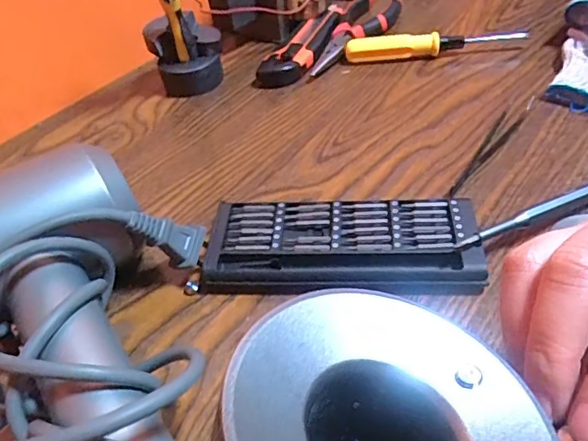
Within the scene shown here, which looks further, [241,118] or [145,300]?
[241,118]

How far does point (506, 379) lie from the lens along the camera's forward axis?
0.429ft

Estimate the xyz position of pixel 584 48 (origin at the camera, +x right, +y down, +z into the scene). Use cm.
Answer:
(23.9, -14.2, 42.7)

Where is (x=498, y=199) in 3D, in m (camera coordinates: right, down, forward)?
(0.131, -0.014, 0.331)

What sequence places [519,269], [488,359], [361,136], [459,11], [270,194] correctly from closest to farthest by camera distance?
1. [488,359]
2. [519,269]
3. [270,194]
4. [361,136]
5. [459,11]

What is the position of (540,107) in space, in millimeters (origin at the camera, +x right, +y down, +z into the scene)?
(192, -88, 401)

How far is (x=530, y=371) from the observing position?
0.14 metres

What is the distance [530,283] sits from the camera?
155 mm

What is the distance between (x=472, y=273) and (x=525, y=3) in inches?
15.11

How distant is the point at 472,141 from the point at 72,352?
0.30m

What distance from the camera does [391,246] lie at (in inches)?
11.50

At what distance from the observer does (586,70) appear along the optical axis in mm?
404

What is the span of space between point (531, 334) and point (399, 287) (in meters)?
0.14

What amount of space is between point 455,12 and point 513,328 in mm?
473

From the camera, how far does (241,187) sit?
1.195 feet

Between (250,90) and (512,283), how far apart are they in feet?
1.15

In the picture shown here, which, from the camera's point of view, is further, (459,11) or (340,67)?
(459,11)

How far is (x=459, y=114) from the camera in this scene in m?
0.40

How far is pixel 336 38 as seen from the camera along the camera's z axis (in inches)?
19.21

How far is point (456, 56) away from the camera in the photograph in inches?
18.46

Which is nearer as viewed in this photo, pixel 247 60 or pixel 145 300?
pixel 145 300

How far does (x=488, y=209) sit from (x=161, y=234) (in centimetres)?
20.2

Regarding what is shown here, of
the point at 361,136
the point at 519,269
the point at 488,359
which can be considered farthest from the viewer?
the point at 361,136
